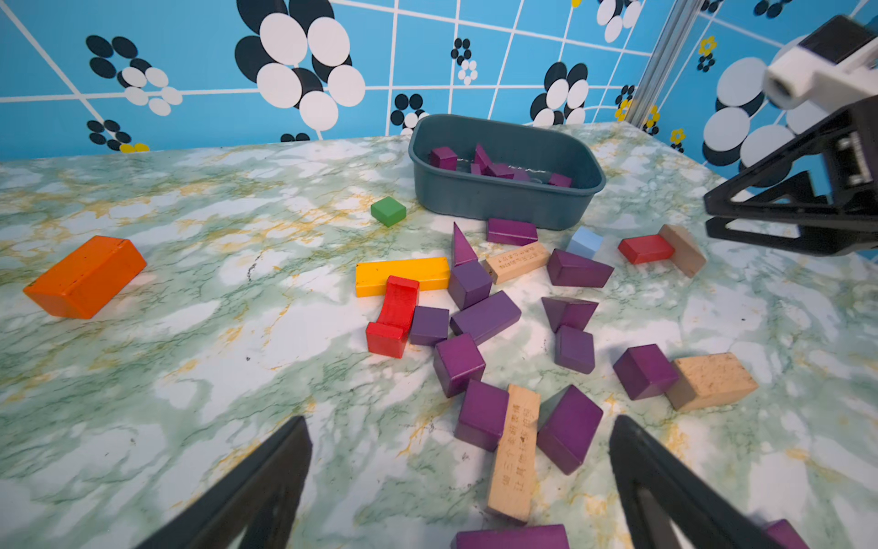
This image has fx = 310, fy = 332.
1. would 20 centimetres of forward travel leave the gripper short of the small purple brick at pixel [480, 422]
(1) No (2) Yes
(1)
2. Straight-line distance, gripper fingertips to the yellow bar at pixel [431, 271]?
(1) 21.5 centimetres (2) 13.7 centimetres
(1)
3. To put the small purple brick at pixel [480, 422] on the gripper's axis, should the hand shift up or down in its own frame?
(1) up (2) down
(2)
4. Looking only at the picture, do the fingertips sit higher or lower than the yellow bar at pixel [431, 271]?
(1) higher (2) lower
(2)
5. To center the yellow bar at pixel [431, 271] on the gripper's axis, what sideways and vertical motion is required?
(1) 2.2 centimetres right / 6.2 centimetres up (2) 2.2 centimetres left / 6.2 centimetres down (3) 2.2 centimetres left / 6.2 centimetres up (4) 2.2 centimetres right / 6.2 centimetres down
(2)
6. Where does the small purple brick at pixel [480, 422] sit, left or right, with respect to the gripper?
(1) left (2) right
(2)
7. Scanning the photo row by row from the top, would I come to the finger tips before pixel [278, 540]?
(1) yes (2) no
(1)
